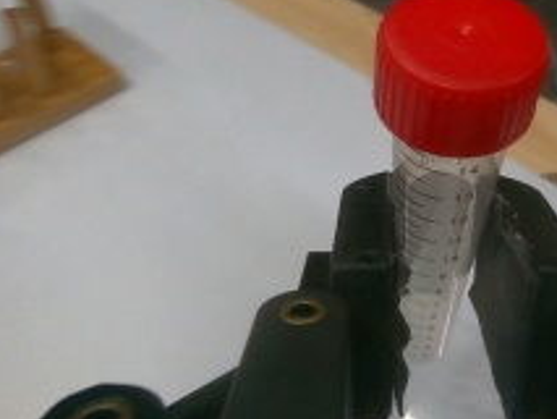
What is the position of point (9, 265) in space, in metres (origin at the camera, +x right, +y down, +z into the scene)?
(-0.131, 0.028, 0.311)

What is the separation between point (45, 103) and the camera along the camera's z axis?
0.365 m

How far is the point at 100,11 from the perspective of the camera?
17.77 inches

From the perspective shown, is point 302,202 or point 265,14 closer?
point 302,202

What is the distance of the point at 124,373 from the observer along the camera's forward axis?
27.2 centimetres

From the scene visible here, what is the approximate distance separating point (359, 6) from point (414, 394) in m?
0.353

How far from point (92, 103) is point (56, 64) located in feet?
0.113

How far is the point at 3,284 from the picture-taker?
30.4 cm

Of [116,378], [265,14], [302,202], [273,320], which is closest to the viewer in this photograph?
[273,320]

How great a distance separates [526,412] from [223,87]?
13.52 inches

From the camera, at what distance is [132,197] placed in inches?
13.22

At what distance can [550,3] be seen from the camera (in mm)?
1568

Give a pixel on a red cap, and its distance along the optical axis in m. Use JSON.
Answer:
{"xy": [461, 64], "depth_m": 0.053}

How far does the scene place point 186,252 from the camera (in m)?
0.311

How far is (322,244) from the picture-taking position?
1.016ft

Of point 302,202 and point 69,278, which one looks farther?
point 302,202

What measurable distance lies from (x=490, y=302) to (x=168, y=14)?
41.4cm

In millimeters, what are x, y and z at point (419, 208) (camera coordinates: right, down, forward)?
(19, 0, 74)
